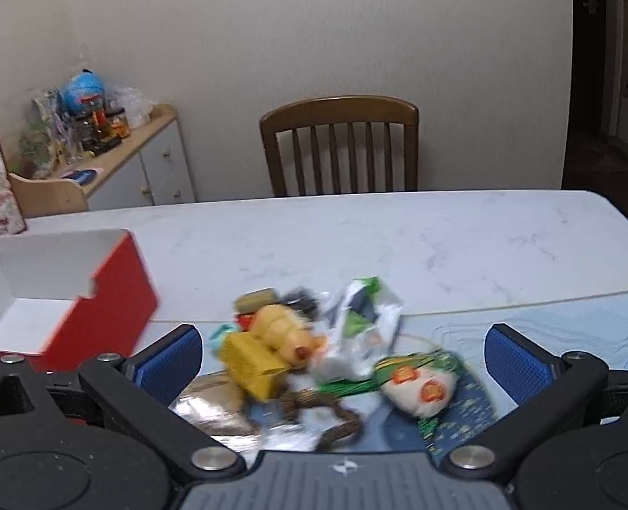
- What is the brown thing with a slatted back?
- A wooden chair
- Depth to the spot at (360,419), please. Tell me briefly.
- 350 mm, roughly.
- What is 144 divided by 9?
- 16
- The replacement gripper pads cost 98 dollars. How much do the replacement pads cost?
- 98 dollars
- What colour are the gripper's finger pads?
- The finger pads are blue.
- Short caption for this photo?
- Robot gripper over a cluttered table
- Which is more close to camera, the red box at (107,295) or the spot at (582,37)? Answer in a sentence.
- The red box at (107,295) is closest.
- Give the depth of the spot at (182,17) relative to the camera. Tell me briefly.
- 1131 mm from the camera.
